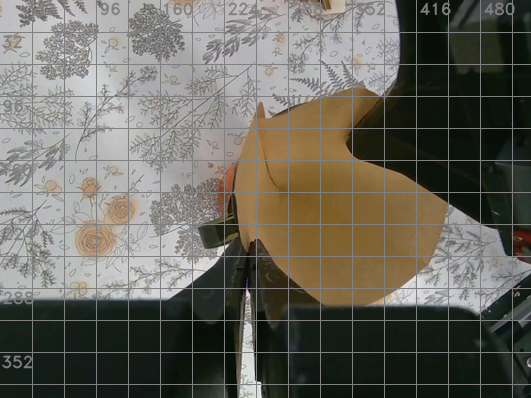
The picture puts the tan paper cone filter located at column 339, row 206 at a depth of 7.2 inches.
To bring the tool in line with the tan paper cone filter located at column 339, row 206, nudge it right.
